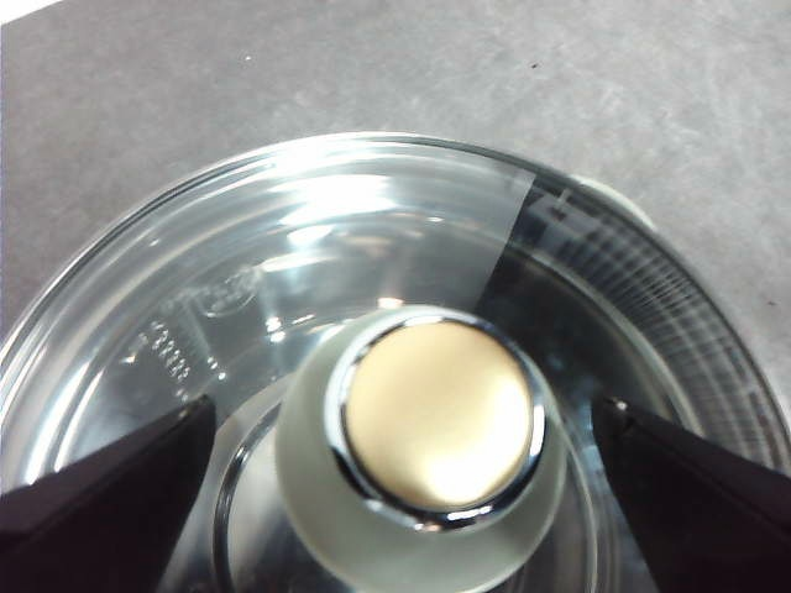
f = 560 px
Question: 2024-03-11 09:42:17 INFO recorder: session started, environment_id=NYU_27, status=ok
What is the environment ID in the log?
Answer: NYU_27

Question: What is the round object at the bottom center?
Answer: A lid knob

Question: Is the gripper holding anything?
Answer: Nothing clearly; its fingers are open on either side of a knob

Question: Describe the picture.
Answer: A clear glass lid with a round, gold-topped knob sits on a grey surface, with dark gripper fingers on either side of the knob.

